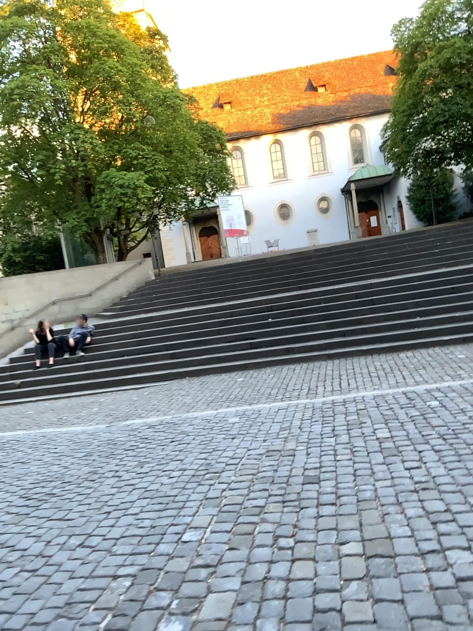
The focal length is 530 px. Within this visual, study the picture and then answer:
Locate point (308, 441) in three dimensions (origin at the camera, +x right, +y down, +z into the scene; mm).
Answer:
(657, 1200, 4773)

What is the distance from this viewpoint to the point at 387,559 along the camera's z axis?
2.55 m

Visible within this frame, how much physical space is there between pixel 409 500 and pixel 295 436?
73.8 inches

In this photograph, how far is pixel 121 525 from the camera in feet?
11.5

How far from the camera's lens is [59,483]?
15.4 feet

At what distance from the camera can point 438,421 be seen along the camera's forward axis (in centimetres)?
475

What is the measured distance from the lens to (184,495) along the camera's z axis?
386cm

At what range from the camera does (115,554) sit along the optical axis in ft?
10.1

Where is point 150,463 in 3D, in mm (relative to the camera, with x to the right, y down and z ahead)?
(-779, 1417, 4828)

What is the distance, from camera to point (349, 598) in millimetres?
2283

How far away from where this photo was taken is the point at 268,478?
13.0 ft

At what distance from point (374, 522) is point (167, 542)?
1.21 meters

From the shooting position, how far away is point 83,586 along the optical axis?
277 centimetres

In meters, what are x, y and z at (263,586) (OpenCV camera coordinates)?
(0.13, 1.31, 2.49)
